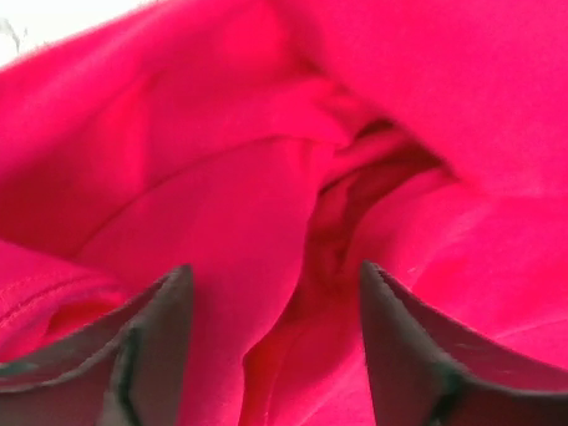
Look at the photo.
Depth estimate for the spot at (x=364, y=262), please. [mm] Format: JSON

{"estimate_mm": 152}

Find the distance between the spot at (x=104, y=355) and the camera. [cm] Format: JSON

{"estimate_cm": 8.0}

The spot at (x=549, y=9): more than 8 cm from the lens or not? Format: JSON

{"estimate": true}

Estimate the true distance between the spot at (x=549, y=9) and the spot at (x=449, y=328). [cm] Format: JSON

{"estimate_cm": 12.3}

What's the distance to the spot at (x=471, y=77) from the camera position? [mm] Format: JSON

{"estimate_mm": 155}

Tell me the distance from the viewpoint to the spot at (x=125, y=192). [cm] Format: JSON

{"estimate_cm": 16.3}

